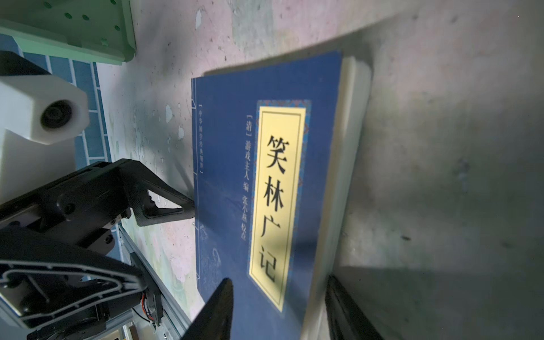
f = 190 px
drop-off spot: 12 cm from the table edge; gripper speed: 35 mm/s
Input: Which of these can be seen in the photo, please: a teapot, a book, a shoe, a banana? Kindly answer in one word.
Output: Book
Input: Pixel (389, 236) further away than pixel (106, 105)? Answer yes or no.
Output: no
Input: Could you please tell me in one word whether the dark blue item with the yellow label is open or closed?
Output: Closed
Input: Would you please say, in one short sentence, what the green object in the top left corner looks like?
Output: It looks like part of a green plastic basket or tray with holes in its side.
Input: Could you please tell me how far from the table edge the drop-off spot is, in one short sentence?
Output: The drop-off spot is 12 cm from the table edge.
